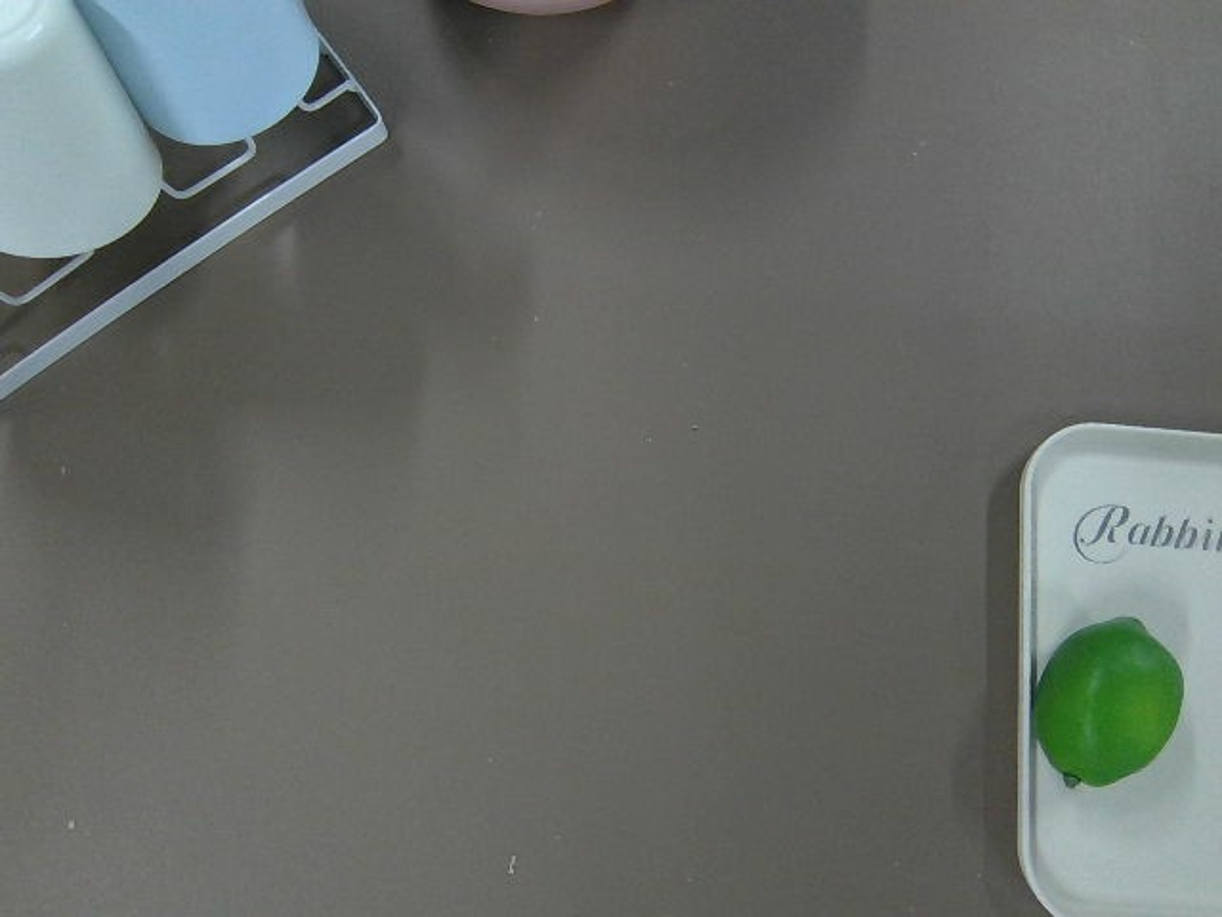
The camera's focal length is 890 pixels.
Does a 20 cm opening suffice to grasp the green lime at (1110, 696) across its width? Yes.
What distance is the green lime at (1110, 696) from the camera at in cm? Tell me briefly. Maybe 35.3 cm.
